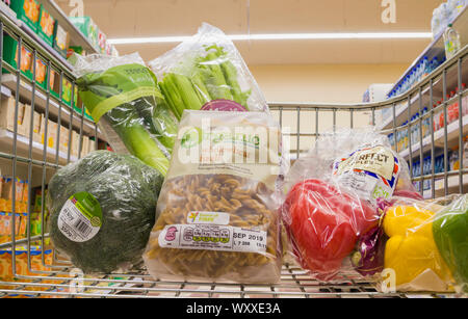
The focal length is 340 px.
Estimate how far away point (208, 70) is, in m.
0.990
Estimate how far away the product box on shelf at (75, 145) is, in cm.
297.0
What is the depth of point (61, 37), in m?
2.717
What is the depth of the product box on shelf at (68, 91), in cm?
261.5
